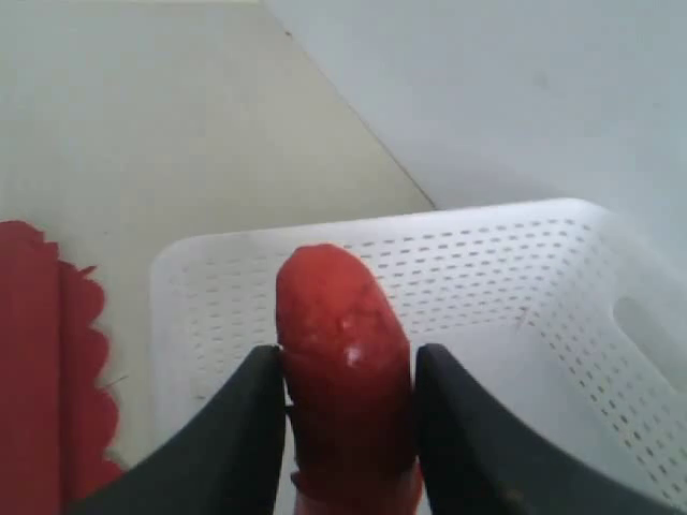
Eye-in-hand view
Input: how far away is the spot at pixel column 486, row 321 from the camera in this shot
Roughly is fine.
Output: 30 cm
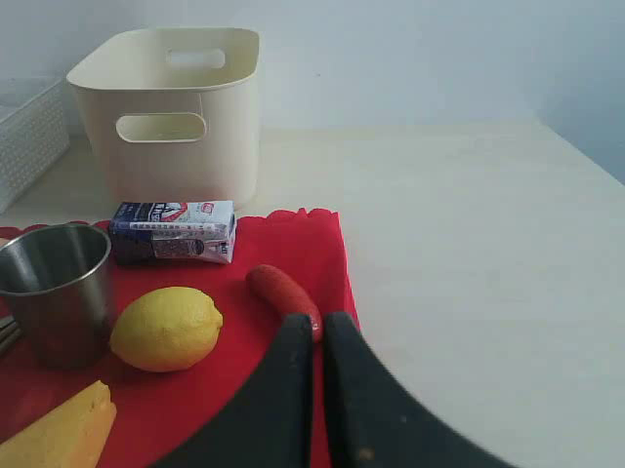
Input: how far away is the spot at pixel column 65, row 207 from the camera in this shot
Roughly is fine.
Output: 53 cm
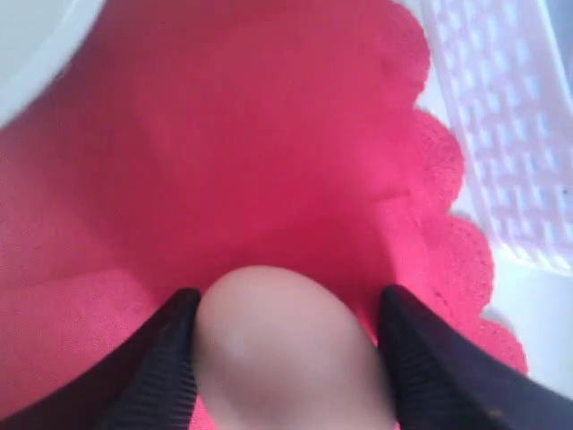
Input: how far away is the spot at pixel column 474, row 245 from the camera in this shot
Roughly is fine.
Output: 14 cm
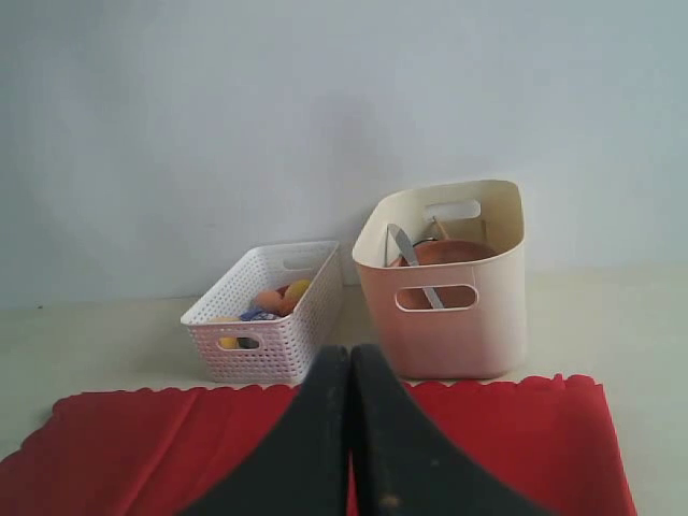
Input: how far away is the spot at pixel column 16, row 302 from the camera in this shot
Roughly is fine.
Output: 105 cm
